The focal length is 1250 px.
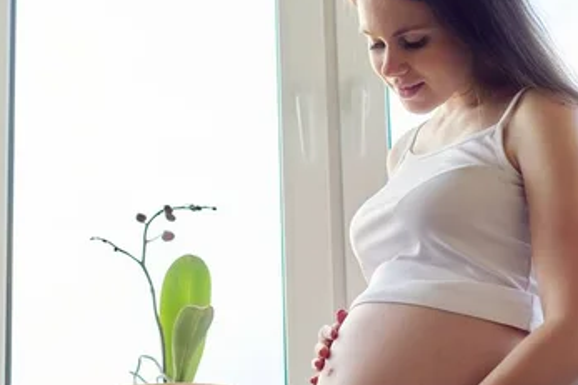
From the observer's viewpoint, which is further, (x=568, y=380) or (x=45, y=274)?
(x=45, y=274)

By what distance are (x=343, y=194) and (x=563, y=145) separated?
2.08 ft

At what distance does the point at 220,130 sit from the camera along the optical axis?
5.88 feet

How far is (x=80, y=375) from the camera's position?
5.60 ft

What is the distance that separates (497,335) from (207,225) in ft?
2.26

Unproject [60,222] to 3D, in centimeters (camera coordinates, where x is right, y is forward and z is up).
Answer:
(-32, 175, -4)

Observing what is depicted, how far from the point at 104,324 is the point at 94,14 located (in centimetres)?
46

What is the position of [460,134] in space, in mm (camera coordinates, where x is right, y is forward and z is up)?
(176, 1276, 60)

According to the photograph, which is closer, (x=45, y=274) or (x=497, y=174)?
(x=497, y=174)

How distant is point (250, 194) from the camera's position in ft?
5.83

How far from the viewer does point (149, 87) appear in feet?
5.93

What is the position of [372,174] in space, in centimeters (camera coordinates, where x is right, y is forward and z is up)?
(12, 175, 3)

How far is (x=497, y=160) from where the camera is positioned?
1.19m

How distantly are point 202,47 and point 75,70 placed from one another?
19 cm

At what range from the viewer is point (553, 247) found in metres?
1.11

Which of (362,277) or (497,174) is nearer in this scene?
(497,174)

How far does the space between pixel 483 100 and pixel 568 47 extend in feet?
1.97

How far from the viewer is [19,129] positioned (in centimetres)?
177

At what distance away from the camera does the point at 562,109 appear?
1.16m

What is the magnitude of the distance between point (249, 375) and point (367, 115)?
0.40 metres

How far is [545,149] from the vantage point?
114 centimetres
